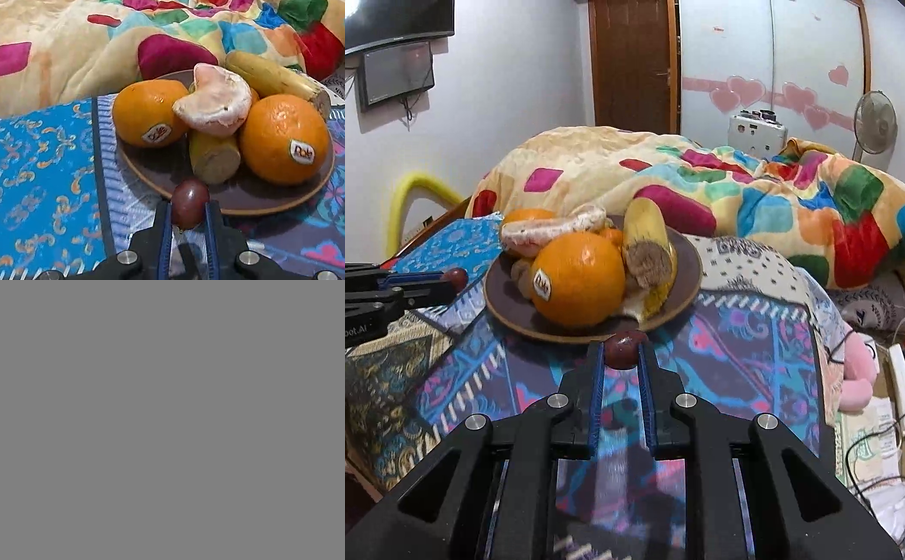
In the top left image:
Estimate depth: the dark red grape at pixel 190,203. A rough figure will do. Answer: Roughly 12 cm.
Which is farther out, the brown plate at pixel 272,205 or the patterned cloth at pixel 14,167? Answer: The patterned cloth sits farther back.
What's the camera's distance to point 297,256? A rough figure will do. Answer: Somewhere near 14 cm.
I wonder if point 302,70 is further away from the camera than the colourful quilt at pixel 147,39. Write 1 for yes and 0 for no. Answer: 1
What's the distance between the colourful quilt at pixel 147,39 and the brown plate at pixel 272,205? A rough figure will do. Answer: It comes to 36 cm.
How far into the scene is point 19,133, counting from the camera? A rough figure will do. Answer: 23 cm from the camera.
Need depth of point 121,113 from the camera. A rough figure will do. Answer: Close to 18 cm.
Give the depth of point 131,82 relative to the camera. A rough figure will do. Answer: It's about 43 cm away.
